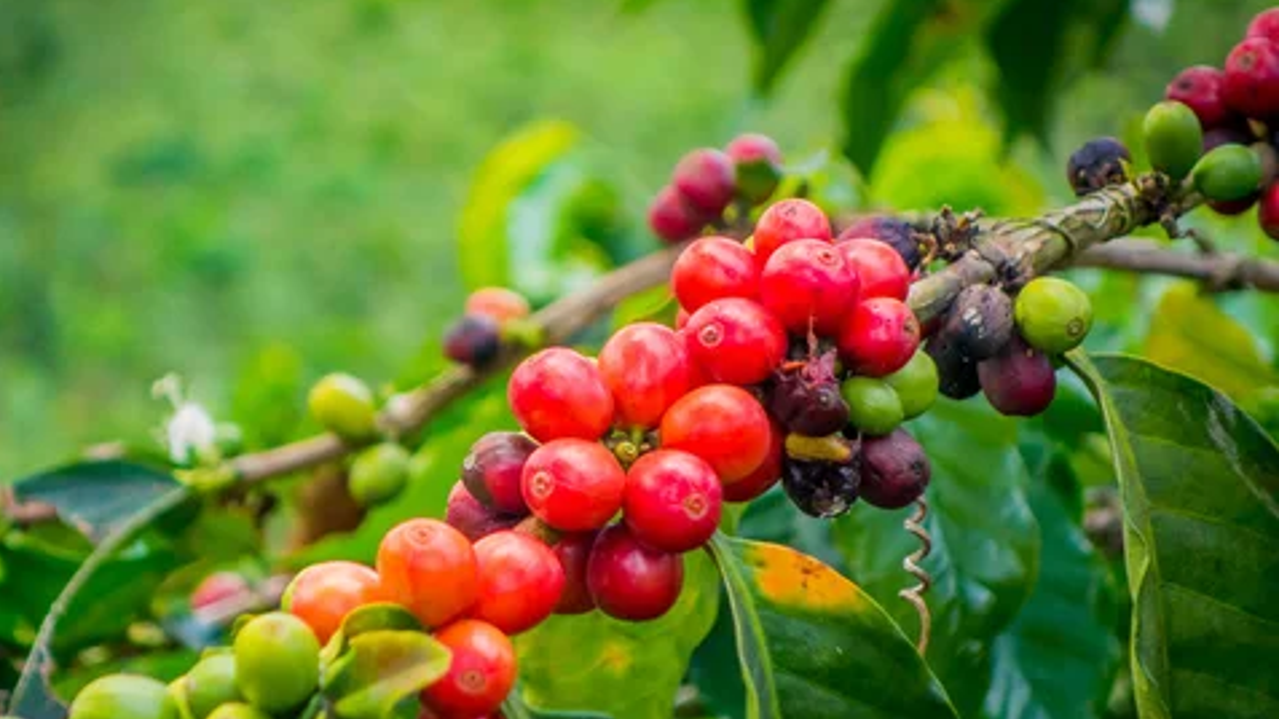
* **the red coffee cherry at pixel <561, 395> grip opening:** 0.5 inches
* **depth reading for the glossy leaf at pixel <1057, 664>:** 15.8 inches
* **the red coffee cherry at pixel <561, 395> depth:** 11.7 inches
